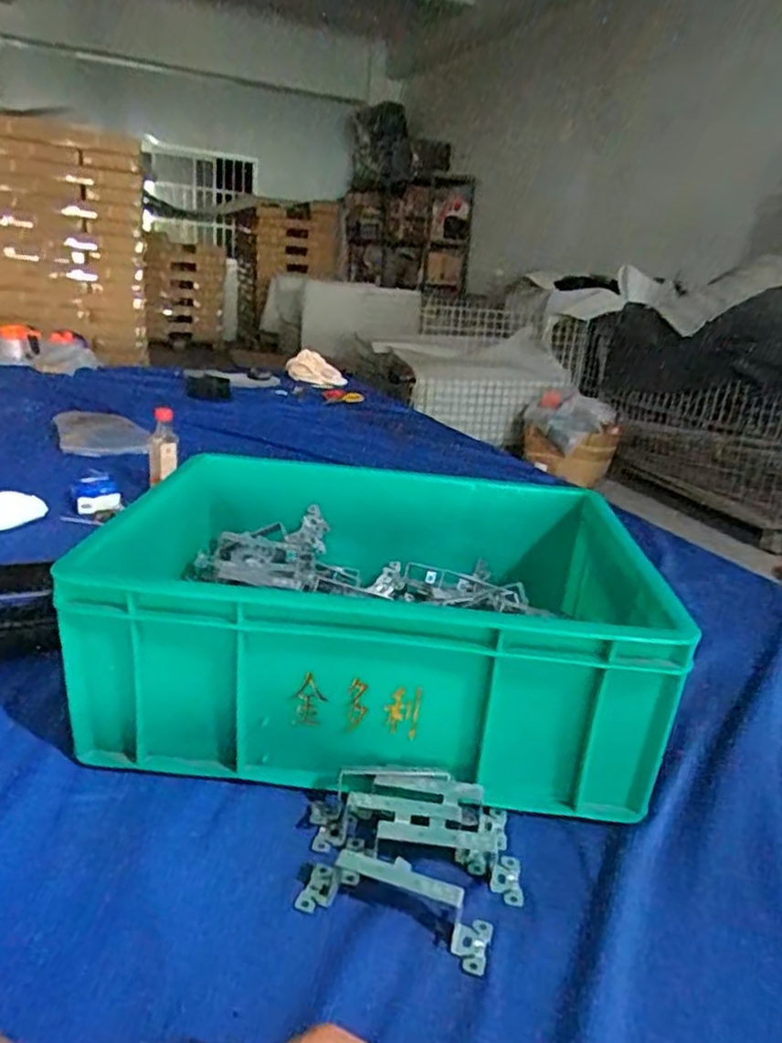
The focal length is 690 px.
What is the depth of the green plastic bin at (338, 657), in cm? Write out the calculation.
Endpoints: (52, 596), (692, 665)
Real size ≈ 53.8 cm
Size in the image = √((692 − 52)² + (665 − 596)²) = 644 px
Depth = focal length × real size / size in the image = 690 × 53.8 / 644 = 57.6 cm
